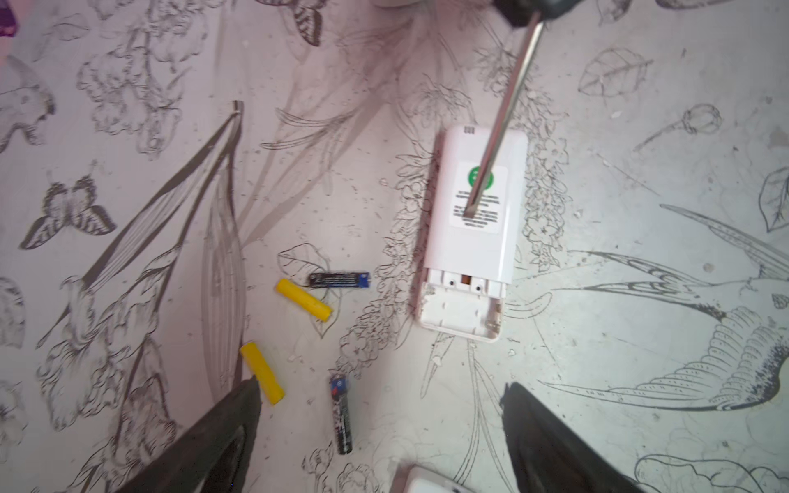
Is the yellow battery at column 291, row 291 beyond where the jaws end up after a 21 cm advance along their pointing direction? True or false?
False.
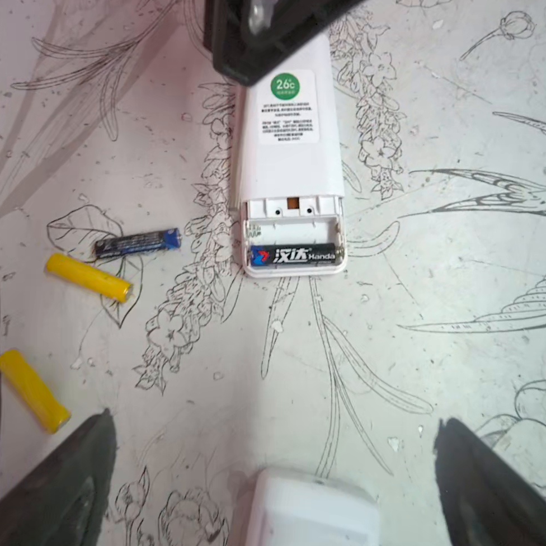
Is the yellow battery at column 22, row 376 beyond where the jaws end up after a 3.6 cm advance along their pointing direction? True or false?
True.
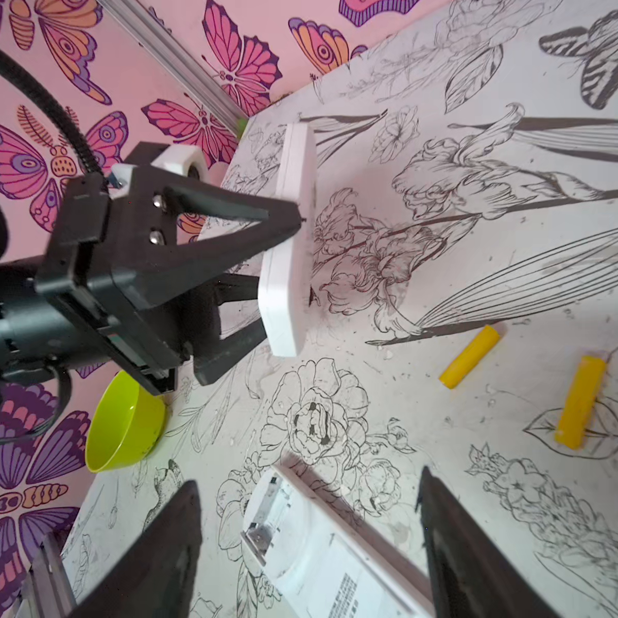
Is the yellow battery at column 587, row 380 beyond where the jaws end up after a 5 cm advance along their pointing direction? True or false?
True.
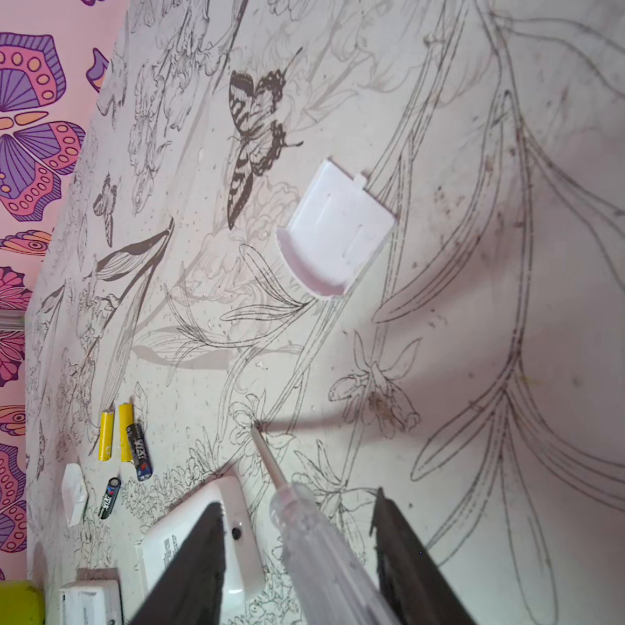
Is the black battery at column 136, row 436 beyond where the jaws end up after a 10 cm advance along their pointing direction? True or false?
True.
